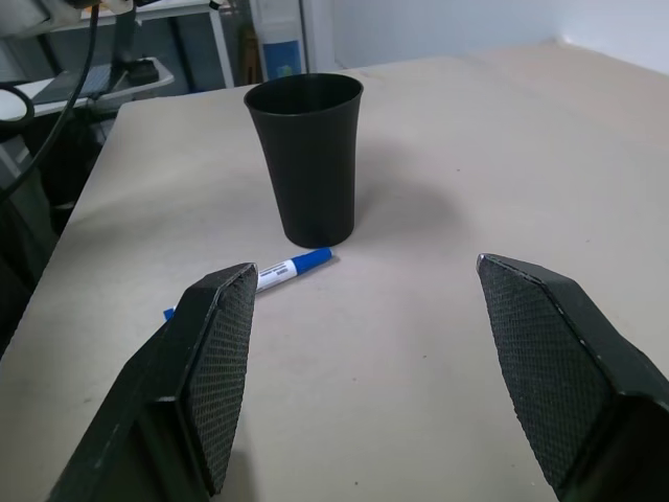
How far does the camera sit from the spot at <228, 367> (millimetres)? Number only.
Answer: 77
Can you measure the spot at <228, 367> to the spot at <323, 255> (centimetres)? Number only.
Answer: 23.3
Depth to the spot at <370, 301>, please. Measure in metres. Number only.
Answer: 0.277
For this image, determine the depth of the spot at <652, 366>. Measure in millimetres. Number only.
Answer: 61
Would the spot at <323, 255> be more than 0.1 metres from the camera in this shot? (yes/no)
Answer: Yes
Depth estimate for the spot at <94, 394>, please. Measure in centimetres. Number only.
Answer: 23.8
